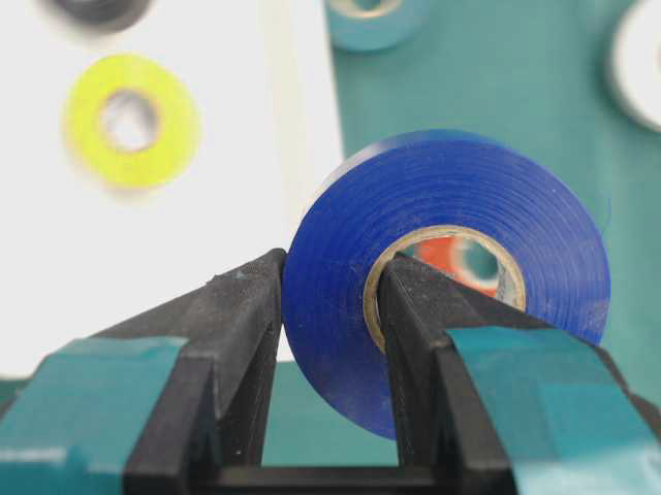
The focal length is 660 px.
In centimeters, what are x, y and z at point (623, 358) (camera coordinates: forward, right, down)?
(36.8, 17.0, 6.5)

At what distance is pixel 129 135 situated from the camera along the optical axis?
37.4cm

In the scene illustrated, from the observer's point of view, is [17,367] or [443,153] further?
[17,367]

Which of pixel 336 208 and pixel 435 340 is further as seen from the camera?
pixel 336 208

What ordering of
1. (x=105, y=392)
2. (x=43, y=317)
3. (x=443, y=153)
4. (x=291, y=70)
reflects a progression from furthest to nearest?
(x=43, y=317) > (x=291, y=70) > (x=443, y=153) > (x=105, y=392)

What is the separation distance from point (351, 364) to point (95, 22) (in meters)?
0.287

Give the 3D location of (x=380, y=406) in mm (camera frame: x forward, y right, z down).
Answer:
(154, 14, 38)

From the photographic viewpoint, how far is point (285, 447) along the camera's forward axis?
39.0 cm

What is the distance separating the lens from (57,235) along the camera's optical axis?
0.390m

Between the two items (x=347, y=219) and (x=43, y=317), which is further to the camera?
(x=43, y=317)

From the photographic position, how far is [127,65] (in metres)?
0.357

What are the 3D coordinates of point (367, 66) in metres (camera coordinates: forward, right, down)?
(0.367, 0.026, -0.099)

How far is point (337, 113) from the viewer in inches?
14.64

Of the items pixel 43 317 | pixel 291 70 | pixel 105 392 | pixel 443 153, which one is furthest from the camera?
pixel 43 317

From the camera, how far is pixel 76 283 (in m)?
0.391

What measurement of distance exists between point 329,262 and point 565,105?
26.6 centimetres

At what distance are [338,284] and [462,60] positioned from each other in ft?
0.836

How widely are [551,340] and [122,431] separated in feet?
0.183

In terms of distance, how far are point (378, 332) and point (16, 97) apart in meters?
0.326

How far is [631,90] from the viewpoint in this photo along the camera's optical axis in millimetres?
338

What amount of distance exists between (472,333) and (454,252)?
268 millimetres

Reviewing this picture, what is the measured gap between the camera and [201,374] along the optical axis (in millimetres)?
83

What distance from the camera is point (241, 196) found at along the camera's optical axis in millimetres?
380
